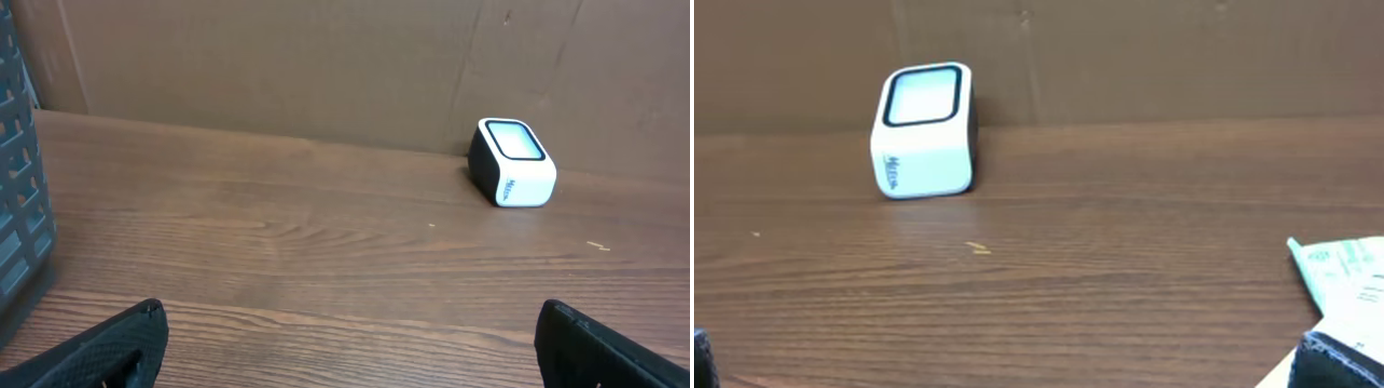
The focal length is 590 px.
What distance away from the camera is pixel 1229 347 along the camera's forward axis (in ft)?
1.143

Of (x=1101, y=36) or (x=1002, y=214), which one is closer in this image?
(x=1002, y=214)

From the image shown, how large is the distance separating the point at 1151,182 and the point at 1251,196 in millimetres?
81

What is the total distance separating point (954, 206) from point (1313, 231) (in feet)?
0.929

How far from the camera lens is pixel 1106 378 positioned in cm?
33.9

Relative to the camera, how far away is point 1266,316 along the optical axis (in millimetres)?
367

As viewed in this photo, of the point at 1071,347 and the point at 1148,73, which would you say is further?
the point at 1148,73

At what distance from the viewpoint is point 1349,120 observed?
1.890 ft

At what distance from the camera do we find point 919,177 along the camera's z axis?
537mm

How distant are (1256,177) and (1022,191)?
0.649ft

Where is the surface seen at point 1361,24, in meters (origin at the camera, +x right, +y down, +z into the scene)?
(0.291, -0.154, 0.541)

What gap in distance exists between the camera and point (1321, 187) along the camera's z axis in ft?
1.578

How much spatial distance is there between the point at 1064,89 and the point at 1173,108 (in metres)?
0.117

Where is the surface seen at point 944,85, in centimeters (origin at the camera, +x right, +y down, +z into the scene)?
(-9.3, -10.8, 56.8)

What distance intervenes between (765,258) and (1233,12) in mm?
478

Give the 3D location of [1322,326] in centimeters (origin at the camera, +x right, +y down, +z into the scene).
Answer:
(13.2, 6.1, 29.0)

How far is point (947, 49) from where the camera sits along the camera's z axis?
25.50 inches

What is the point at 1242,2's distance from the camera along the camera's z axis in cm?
55.5

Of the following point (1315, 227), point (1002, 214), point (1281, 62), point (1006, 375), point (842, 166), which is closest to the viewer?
point (1006, 375)

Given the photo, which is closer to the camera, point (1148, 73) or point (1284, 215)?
point (1284, 215)

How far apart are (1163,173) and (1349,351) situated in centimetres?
44.6

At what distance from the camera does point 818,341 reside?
0.389m

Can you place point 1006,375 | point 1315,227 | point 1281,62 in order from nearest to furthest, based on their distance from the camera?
point 1006,375
point 1315,227
point 1281,62
